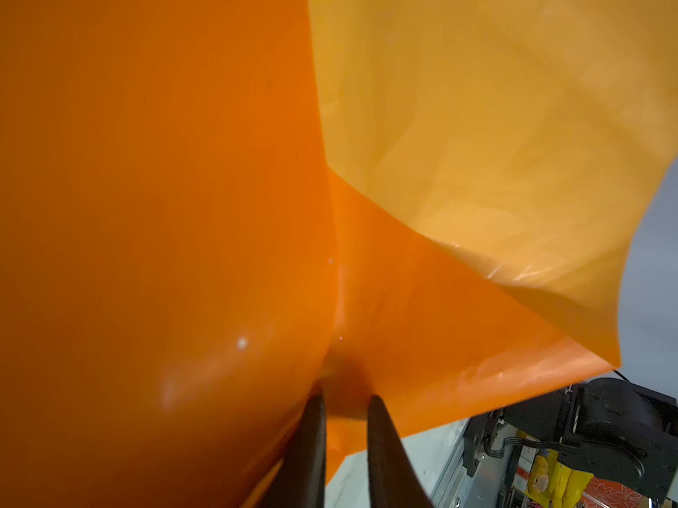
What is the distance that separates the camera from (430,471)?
20.6 cm

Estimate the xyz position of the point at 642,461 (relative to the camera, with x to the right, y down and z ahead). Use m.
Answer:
(0.262, 0.168, 0.238)

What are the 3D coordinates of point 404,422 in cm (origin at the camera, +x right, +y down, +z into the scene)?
(2.5, 6.0, 10.8)

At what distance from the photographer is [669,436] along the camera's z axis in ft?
0.801

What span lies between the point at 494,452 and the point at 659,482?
0.121 m

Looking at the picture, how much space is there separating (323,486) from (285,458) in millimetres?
21

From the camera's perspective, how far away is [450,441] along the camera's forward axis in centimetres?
23.5

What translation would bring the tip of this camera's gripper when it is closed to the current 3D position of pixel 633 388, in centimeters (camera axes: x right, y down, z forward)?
(31.2, 8.5, 20.0)

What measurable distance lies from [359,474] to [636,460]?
278 mm

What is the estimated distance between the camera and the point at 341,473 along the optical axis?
0.124 meters

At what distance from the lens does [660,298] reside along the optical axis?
457 millimetres

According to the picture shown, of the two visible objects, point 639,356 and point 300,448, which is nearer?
point 300,448

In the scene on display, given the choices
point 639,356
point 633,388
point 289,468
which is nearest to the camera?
point 289,468

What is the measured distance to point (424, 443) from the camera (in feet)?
0.595

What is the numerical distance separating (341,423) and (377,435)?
0.087 ft

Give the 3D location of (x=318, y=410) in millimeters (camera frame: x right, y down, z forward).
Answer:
(-6, 43, 86)

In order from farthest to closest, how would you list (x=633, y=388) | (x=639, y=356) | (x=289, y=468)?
(x=639, y=356) > (x=633, y=388) > (x=289, y=468)

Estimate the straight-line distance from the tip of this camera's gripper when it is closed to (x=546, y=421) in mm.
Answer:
317

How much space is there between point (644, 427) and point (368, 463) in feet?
1.111

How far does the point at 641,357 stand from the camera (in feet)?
1.711

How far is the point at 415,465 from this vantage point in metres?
0.180

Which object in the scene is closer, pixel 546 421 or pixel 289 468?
pixel 289 468

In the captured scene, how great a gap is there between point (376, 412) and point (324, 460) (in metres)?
0.019

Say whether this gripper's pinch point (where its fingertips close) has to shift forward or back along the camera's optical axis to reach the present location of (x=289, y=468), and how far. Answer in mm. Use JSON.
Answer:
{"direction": "back", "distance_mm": 28}

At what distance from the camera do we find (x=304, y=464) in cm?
6.7
